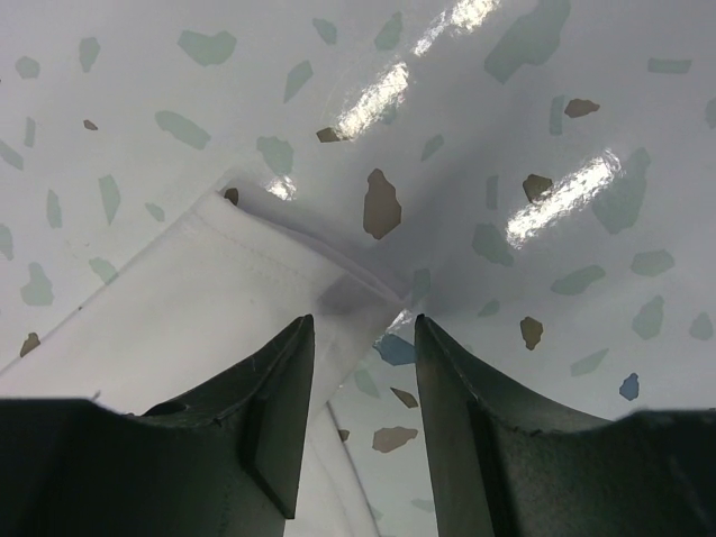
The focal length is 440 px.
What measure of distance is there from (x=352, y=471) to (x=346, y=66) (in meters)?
0.16

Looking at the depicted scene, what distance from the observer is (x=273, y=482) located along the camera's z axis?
0.09m

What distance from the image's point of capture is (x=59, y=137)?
15.7 cm

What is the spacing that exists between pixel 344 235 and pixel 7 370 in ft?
0.59

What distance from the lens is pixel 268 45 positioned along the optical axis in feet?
0.43

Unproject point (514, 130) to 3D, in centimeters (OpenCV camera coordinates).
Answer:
(4.6, -4.0, 12.8)

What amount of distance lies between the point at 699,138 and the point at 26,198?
0.23m

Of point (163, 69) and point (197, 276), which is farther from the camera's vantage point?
point (197, 276)

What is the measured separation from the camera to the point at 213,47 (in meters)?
0.14

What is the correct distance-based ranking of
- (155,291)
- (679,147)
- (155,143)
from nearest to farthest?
1. (679,147)
2. (155,143)
3. (155,291)

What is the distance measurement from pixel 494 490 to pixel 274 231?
4.52 inches

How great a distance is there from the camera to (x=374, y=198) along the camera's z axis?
14.3 cm

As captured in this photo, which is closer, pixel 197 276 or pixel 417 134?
pixel 417 134

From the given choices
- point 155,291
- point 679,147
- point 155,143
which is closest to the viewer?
point 679,147

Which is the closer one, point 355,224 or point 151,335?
point 355,224

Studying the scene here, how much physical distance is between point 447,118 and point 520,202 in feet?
0.11

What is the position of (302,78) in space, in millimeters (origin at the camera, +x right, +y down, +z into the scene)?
(-17, -57, 134)

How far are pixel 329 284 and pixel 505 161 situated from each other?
0.07 m

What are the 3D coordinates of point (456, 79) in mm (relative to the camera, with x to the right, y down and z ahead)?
(28, -54, 126)

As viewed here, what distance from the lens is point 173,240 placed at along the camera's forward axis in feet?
0.54

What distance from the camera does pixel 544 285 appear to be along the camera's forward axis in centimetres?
14.3

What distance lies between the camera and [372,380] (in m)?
0.17

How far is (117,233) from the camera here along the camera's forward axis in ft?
0.55
